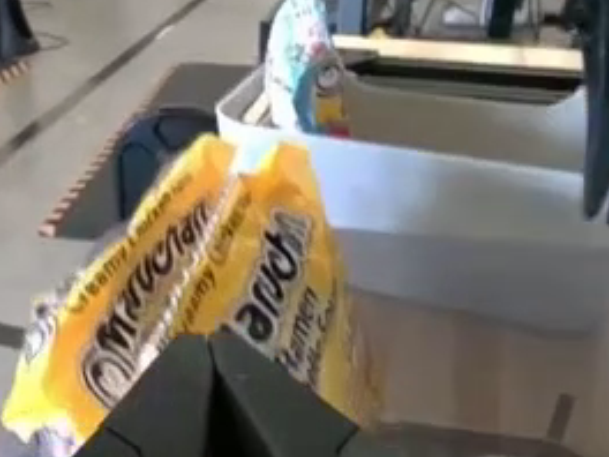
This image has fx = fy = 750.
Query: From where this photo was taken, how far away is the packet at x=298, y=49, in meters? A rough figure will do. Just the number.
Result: 0.35
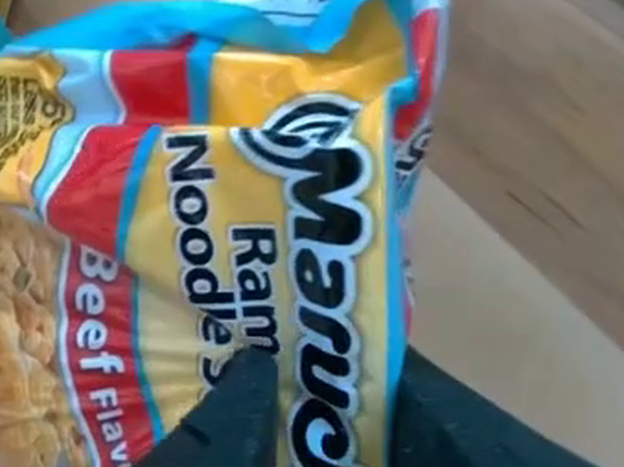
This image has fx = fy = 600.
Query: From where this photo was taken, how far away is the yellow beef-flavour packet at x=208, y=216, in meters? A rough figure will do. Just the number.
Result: 0.09
